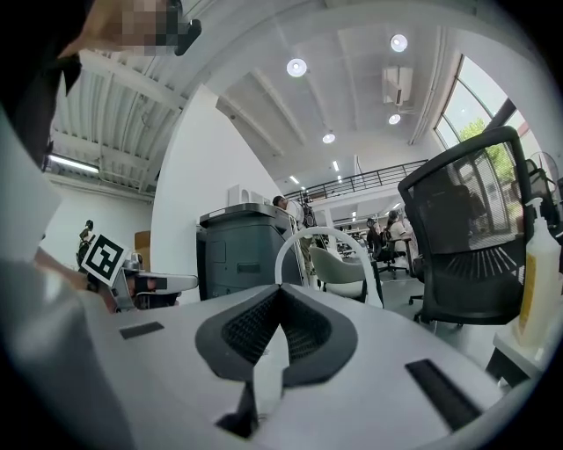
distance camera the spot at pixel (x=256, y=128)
499.3 cm

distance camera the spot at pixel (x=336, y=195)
555.8 cm

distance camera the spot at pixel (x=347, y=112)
416.1 cm

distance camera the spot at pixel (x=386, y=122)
400.9 cm

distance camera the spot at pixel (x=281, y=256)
28.5 cm

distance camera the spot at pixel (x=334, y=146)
556.0 cm

